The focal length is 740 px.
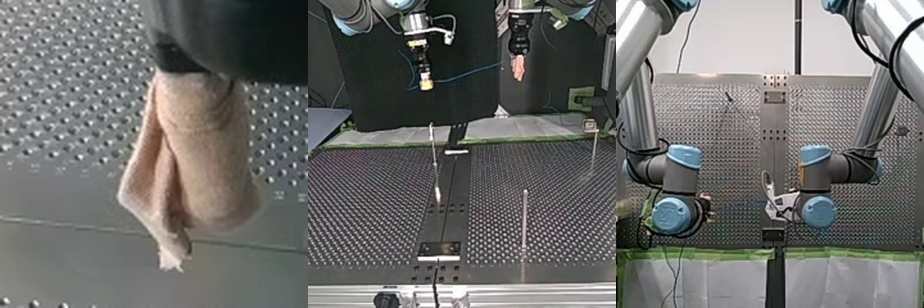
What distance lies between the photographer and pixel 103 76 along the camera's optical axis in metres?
0.705

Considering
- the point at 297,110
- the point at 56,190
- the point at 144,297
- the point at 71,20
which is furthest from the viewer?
the point at 71,20

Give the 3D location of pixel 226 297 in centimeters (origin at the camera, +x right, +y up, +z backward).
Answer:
(5.3, -10.6, -54.6)

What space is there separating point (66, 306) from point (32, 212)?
0.089 m

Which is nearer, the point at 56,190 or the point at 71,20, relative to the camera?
the point at 56,190

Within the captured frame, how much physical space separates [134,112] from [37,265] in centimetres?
17.3

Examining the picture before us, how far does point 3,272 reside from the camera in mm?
563

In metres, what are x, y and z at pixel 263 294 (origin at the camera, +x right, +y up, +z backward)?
(0.080, -0.106, -0.548)

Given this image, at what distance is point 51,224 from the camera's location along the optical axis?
59.3 centimetres

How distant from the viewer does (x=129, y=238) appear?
583 mm

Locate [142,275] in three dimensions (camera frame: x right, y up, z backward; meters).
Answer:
(-0.009, -0.090, -0.560)

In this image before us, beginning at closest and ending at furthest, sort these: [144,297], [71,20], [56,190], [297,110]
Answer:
[144,297] < [56,190] < [297,110] < [71,20]

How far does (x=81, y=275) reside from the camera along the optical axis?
0.561 metres

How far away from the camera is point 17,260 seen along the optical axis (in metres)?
0.570

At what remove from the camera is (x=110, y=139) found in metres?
0.652

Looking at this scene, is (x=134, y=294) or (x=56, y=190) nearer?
(x=134, y=294)

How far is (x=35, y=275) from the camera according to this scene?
561 mm

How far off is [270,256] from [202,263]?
2.10 inches

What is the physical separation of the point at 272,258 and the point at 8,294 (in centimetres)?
19.2

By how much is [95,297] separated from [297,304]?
0.480 feet

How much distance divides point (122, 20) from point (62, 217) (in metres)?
0.249

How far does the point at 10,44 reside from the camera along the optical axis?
731mm
